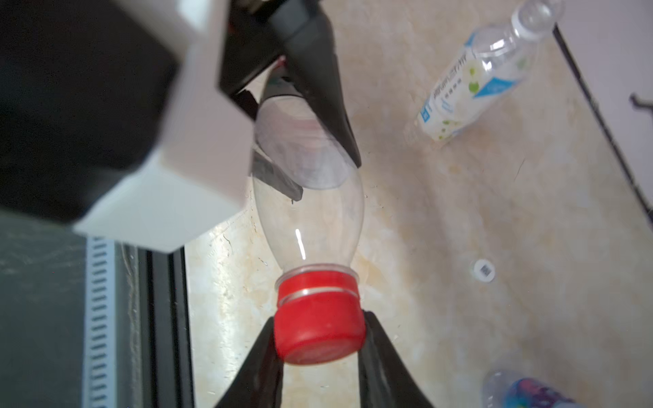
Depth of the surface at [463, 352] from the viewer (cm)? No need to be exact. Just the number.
31
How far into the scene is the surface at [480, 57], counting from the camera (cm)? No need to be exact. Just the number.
21
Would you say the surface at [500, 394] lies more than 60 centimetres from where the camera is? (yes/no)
no
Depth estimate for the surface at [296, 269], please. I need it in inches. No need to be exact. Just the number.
3
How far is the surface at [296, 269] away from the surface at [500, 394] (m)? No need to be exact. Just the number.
0.37
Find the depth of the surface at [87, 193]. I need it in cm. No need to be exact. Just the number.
4
